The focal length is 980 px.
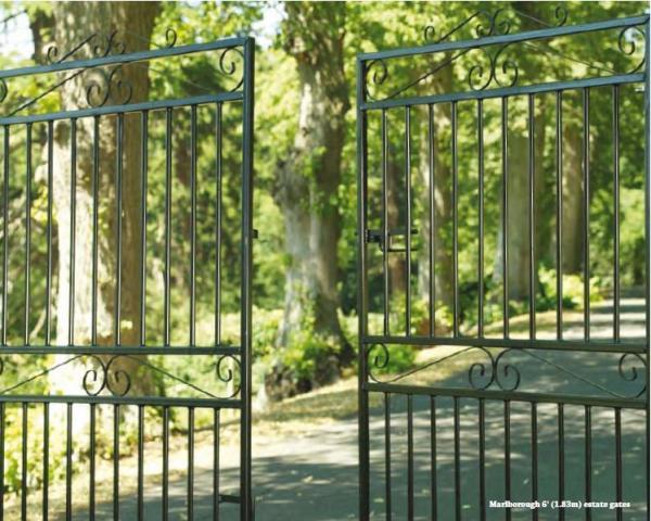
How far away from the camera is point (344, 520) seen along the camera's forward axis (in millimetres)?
6988

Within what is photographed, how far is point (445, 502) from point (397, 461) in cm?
155

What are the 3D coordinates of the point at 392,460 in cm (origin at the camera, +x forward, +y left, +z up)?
(903, -61, -184)

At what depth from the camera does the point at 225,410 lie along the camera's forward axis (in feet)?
49.9

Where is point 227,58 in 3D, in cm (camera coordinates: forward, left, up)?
(2256, 226, 465)

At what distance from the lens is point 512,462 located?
8.74m

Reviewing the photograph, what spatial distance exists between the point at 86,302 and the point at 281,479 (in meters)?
2.58

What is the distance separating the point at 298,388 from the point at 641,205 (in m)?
25.3

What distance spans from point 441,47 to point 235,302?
24182 millimetres

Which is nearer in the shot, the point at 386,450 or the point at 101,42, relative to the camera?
the point at 386,450

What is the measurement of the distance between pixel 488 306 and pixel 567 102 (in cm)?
471

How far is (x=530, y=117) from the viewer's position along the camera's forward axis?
517 cm

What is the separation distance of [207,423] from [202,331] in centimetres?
996

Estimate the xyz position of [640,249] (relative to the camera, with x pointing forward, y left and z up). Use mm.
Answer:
(40750, -13077, 473)

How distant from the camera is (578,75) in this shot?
63.9 feet

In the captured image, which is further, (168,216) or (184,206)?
(184,206)

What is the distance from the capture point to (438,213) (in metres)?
20.5

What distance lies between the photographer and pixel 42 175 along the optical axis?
1038 cm

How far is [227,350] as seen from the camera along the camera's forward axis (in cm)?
544

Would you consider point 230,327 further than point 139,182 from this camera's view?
Yes

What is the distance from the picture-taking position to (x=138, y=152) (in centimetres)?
950

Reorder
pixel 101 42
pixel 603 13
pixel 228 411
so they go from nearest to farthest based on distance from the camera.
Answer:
pixel 101 42 < pixel 228 411 < pixel 603 13

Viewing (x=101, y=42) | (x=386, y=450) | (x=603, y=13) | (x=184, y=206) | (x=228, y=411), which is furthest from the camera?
(x=184, y=206)
